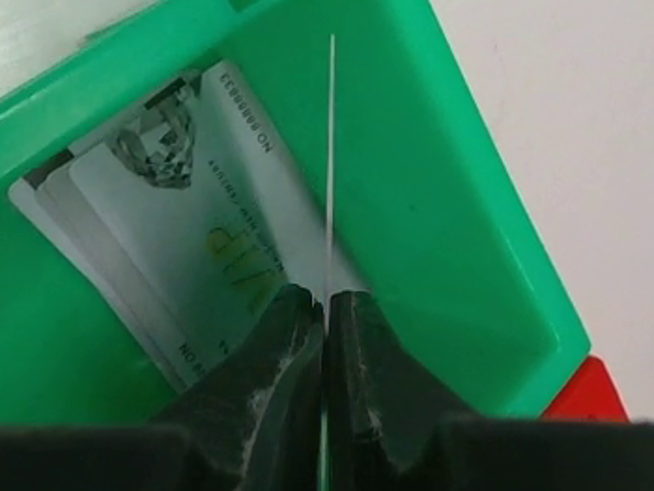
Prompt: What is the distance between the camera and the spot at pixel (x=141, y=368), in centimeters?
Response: 19.2

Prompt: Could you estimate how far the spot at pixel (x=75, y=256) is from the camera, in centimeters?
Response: 17.6

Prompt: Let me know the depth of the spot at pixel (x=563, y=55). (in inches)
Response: 10.8

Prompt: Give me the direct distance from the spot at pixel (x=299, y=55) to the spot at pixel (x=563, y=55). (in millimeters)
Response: 150

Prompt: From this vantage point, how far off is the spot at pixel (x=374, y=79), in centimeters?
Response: 14.9

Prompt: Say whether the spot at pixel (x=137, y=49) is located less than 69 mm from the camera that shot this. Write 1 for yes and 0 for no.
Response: 0

